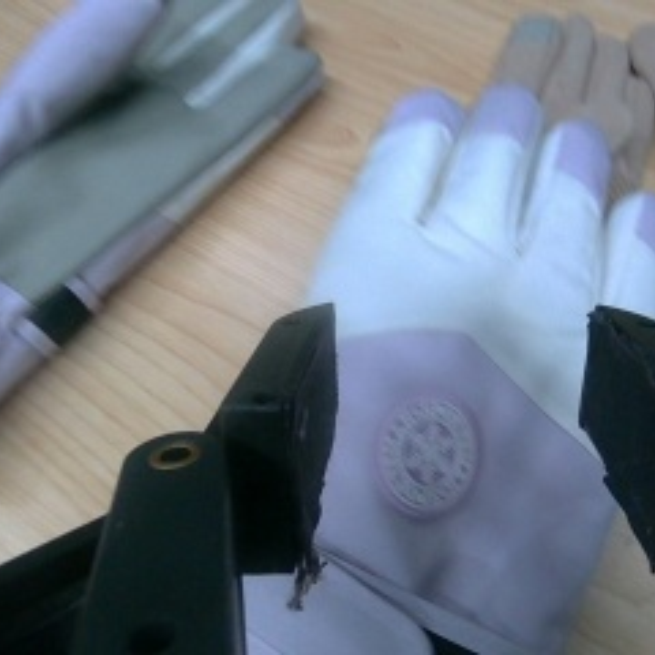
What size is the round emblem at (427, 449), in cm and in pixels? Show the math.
Real size ≈ 2.8 cm
Edges: (427, 399), (427, 514)
Size in the image = 514 - 399 = 115 px
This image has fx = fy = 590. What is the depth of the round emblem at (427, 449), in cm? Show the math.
Distance from the camera = focal length × real size / size in the image = 590 × 2.8 / 115 = 14.4 cm
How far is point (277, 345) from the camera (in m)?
0.091
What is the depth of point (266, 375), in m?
0.080
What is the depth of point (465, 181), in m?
0.180
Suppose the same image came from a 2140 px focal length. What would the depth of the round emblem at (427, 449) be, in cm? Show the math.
Distance from the camera = focal length × real size / size in the image = 2140 × 2.8 / 115 = 52.1 cm
